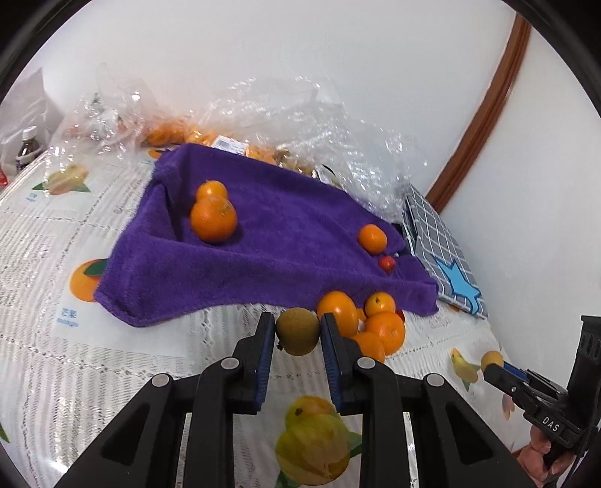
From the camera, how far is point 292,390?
133 millimetres

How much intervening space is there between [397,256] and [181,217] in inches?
11.84

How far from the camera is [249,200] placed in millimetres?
275

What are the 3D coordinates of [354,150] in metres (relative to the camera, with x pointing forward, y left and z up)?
(0.394, -0.109, 0.208)

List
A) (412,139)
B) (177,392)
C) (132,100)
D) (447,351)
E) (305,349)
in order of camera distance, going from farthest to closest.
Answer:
(412,139), (447,351), (132,100), (305,349), (177,392)

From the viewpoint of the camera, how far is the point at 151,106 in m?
0.248

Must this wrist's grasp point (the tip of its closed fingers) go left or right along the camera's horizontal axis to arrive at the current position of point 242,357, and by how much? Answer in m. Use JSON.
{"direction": "left", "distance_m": 0.020}

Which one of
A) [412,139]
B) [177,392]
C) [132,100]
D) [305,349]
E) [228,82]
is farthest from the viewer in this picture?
[228,82]

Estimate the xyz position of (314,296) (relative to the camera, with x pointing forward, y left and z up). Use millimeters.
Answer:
(183, -14, -29)

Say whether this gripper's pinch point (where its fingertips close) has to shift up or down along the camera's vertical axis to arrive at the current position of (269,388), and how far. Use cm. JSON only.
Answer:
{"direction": "down", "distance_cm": 4.6}

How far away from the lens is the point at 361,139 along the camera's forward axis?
0.377 metres

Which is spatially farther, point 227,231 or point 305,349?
point 227,231

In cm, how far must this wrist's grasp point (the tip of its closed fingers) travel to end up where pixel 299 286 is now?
4.6

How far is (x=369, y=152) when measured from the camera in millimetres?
389

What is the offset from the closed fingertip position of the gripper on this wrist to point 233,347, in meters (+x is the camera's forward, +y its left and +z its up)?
(0.009, 0.041, -0.022)

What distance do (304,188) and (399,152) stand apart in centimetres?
16.7

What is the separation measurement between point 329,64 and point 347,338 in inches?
20.60

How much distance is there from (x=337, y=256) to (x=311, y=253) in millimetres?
37

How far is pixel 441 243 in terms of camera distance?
463mm

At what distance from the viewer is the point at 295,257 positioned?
0.765ft

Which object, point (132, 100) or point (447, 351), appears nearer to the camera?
point (132, 100)

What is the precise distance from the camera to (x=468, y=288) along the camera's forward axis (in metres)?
0.397

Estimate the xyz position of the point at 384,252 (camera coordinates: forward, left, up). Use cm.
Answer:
(32.8, -13.1, 1.2)

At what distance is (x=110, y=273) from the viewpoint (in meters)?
0.114

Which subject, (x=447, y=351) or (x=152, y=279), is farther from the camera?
(x=447, y=351)

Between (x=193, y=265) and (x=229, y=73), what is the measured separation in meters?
0.421

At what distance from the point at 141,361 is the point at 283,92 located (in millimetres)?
442
